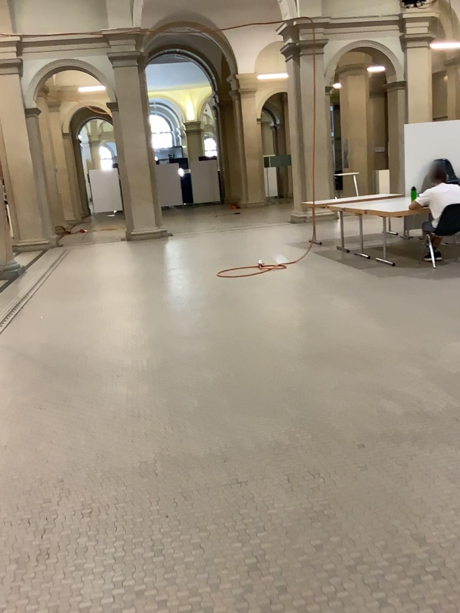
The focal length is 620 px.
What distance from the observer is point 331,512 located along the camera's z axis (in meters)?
2.67

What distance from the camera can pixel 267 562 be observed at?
2380 millimetres

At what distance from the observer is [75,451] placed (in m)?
3.49

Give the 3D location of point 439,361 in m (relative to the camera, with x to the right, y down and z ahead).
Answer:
(1.49, 0.39, 4.38)

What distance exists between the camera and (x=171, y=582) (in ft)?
7.58

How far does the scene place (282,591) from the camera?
2.21m

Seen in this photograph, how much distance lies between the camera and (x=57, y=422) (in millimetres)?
3938

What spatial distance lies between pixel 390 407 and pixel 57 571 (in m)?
2.12

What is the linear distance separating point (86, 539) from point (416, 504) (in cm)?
142

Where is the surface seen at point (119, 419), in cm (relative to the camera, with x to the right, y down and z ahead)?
(-70, 71, 388)

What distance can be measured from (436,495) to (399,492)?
16 cm

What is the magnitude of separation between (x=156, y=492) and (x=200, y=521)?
355 millimetres

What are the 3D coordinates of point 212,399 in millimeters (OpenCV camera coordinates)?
(-116, 614, 4078)

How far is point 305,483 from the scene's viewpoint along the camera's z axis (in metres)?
2.93

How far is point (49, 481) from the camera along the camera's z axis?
3.18m

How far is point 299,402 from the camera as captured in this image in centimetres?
391
